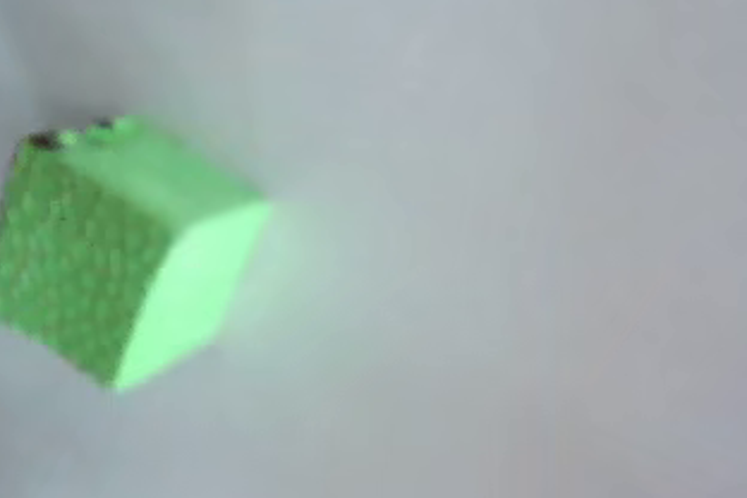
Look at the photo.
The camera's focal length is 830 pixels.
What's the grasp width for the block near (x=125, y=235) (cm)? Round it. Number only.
4

